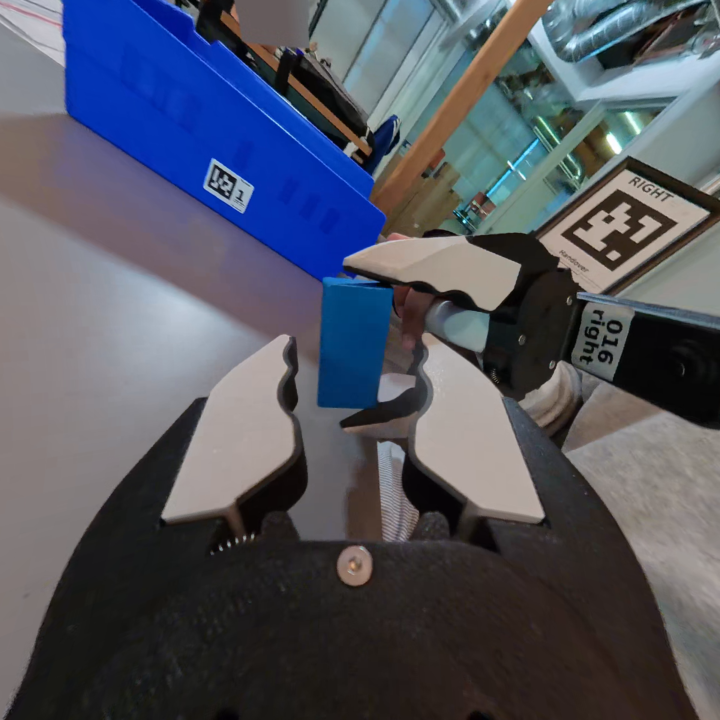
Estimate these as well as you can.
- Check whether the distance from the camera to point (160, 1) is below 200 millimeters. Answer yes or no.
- no
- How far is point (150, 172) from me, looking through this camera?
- Around 277 millimeters.
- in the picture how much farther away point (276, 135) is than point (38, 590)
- 167 millimeters behind.
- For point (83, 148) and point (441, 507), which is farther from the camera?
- Point (83, 148) lies farther out.
